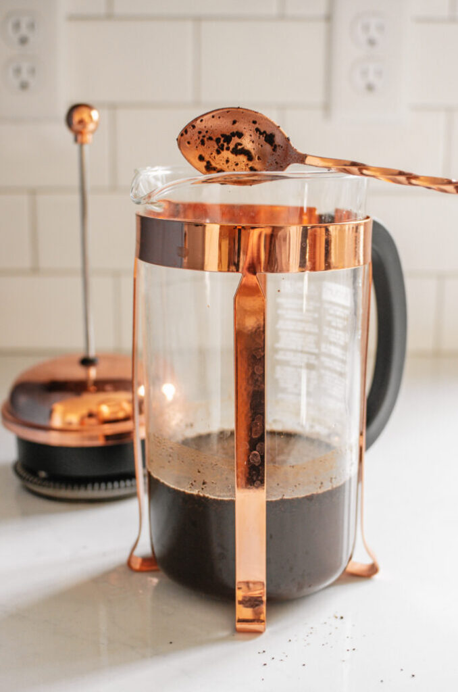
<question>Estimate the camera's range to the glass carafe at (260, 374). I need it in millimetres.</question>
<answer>476</answer>
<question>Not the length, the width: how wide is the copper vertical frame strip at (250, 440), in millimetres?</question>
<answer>12</answer>
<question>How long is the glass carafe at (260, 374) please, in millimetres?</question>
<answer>203</answer>
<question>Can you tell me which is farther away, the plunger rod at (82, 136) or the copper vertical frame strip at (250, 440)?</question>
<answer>plunger rod</answer>
